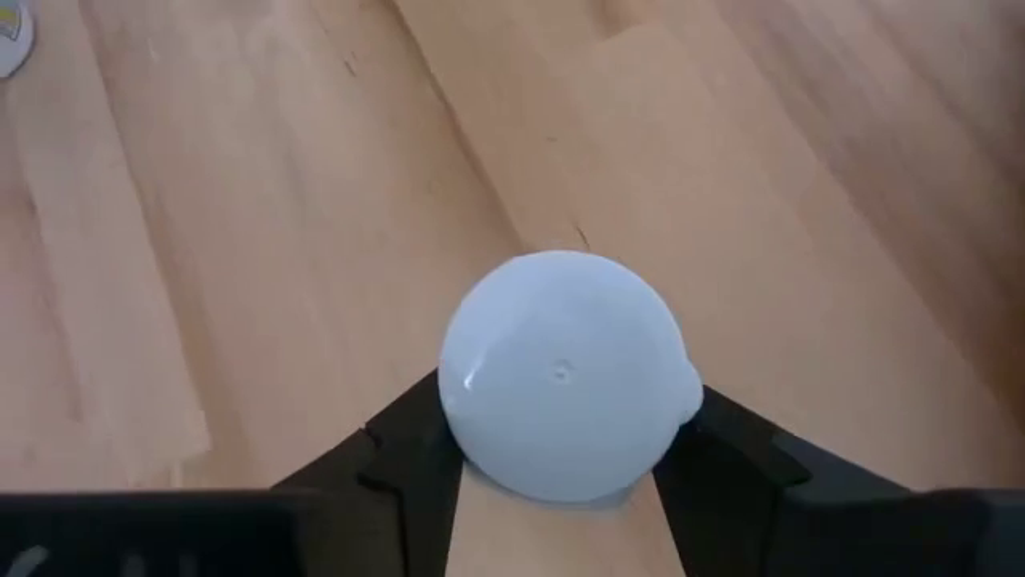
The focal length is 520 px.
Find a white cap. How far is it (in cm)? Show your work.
Location: (570, 382)
Edge pixels: (474, 287), (652, 465)
Span in the image = √((652 - 474)² + (465 - 287)²) = 252 px
Physical span ≈ 3.9 cm
Distance = focal length · physical span / span in the image = 520 · 3.9 / 252 = 8.0 cm
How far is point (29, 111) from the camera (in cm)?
24.1
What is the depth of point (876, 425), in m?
0.166
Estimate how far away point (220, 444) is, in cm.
19.2
